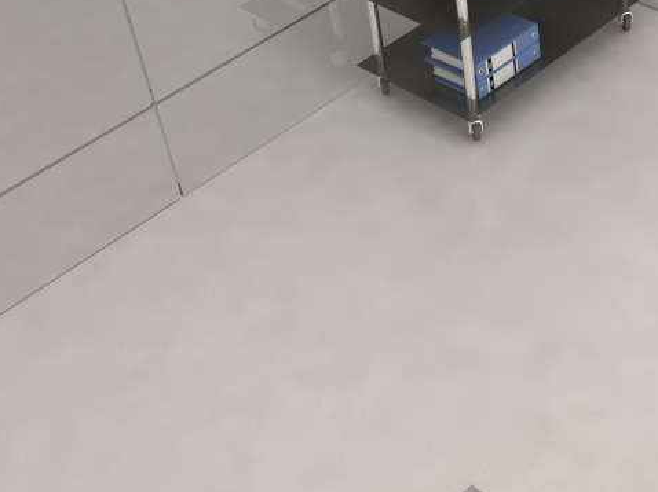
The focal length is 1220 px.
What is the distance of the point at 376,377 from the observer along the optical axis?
3.48 metres

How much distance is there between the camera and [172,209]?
13.7ft

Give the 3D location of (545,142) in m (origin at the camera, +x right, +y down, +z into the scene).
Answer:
(0.74, -0.35, 4.12)

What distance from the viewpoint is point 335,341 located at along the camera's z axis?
142 inches

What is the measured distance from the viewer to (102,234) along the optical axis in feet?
13.3

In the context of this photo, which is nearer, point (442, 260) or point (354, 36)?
point (442, 260)

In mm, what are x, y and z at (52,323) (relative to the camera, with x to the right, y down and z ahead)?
(-832, 230, 3858)

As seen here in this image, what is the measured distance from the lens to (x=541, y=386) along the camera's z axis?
11.0 ft

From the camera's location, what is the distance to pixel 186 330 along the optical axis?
374cm

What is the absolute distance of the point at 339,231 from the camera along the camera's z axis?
3.96 metres

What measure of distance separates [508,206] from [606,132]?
497 millimetres

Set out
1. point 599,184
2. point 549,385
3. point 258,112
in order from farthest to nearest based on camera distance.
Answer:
point 258,112, point 599,184, point 549,385

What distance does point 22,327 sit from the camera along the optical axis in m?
3.87

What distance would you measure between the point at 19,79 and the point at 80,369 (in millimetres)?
859

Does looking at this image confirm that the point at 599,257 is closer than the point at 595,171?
Yes

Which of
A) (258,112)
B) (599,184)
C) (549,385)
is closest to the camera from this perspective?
(549,385)

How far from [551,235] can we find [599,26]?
100 centimetres

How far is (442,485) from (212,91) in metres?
1.60

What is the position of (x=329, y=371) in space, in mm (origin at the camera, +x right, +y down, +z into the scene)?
(5, 354, 3523)

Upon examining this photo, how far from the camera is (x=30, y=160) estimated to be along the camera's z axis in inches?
147

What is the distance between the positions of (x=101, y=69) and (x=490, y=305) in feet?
4.51

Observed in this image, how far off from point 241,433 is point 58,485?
1.61 ft

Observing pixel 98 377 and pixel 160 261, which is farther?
pixel 160 261
